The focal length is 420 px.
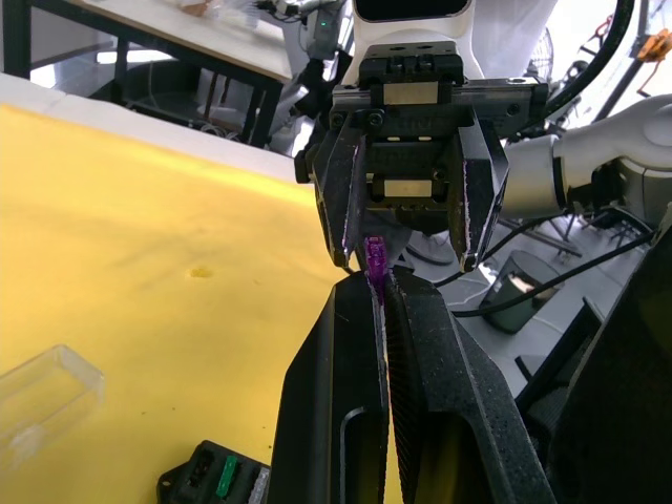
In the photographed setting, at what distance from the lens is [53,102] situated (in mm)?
525

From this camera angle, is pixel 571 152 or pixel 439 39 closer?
pixel 439 39

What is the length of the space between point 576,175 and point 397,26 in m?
0.209

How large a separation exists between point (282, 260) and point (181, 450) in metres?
0.207

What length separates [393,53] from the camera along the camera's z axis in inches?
6.26

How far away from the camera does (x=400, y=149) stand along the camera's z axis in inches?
6.24

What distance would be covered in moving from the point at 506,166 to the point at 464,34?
69 mm

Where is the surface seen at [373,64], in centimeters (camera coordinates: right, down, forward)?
(1.3, -6.8, 15.3)

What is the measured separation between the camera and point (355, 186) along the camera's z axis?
125 mm

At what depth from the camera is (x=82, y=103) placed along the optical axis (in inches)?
21.69

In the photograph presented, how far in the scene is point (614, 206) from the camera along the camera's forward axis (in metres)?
0.291

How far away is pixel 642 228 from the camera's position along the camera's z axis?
27.4 centimetres

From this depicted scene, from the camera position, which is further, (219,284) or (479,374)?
(219,284)

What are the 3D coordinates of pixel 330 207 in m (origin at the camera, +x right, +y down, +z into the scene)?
(-0.002, -0.012, 0.120)

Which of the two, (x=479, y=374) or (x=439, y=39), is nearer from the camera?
(x=479, y=374)

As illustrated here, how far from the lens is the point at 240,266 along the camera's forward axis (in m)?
0.368

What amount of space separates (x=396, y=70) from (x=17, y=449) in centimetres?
23.7

